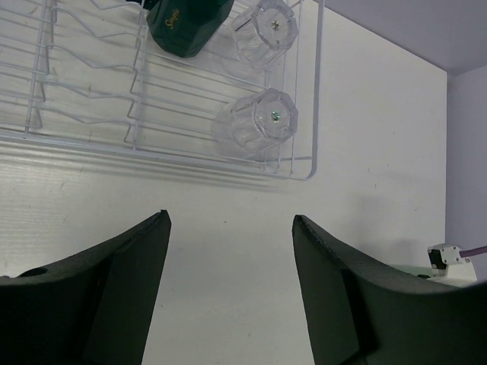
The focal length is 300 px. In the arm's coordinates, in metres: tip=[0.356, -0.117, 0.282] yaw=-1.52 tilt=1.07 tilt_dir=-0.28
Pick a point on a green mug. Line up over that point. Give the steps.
Green mug: pixel (186, 26)
Going straight down, the gripper lands at: (134, 214)
Gap right in the picture ≈ 0.030 m
Gap up in the picture ≈ 0.214 m
Picture right, in the arm's axes = (cos(yaw), sin(yaw)) = (cos(-1.52), sin(-1.52)) = (0.051, -0.999)
Picture up, in the arm's axes = (-sin(yaw), cos(yaw)) = (0.999, 0.051)
Move = gap right · picture right + gap up · picture up = 0.030 · (0.051, -0.999) + 0.214 · (0.999, 0.051) = (0.215, -0.019) m
Goal = tip + move = (0.356, -0.117) + (0.215, -0.019) = (0.571, -0.136) m
Distance to move = √(0.215² + (-0.019)²) = 0.216 m
Lined up to begin with (within 0.02 m)? 0.216 ≥ 0.02, so no
